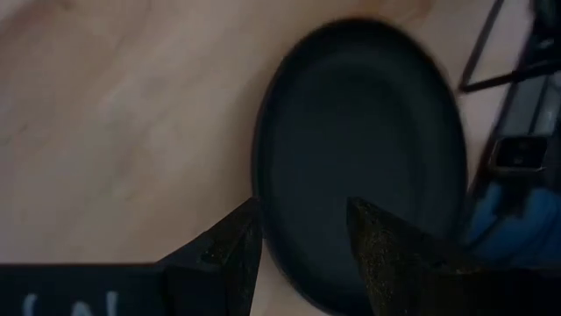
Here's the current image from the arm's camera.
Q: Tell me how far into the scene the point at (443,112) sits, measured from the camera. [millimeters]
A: ~256 millimeters
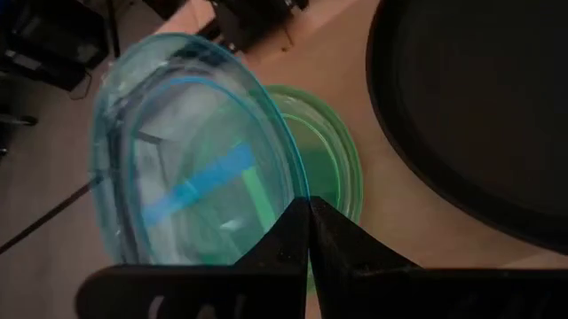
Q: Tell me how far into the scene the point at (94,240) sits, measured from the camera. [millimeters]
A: ~2076 millimeters
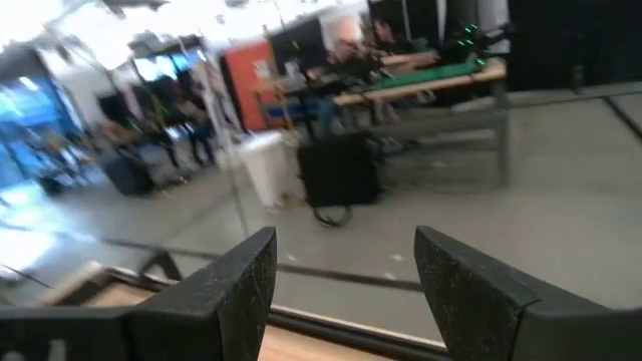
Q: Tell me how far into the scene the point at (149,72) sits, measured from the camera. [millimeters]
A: ~4706 millimeters
